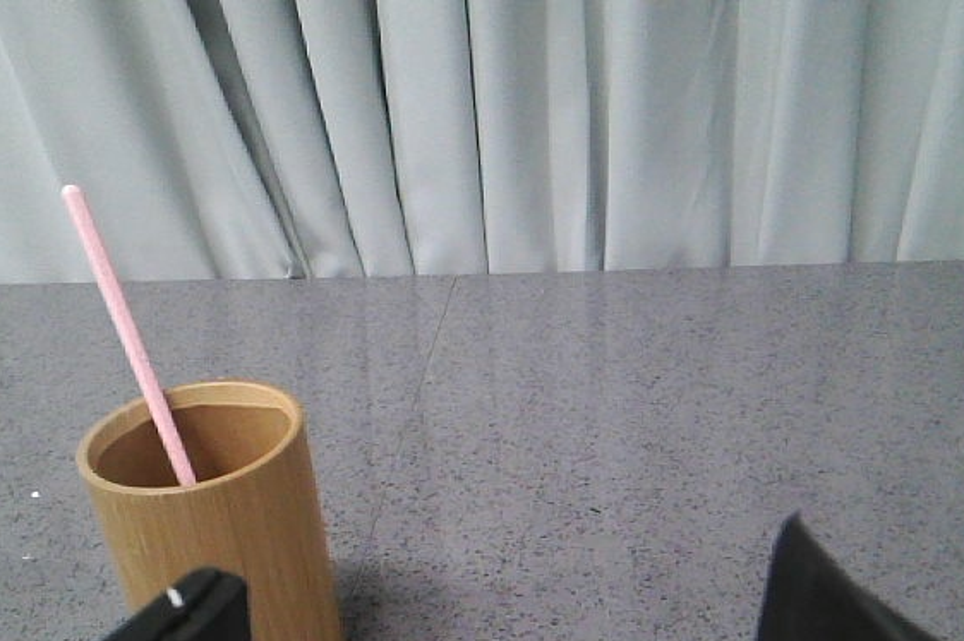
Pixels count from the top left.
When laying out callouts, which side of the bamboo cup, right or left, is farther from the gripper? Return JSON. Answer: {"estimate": "left"}
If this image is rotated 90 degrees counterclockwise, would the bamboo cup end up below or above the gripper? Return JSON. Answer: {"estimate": "below"}
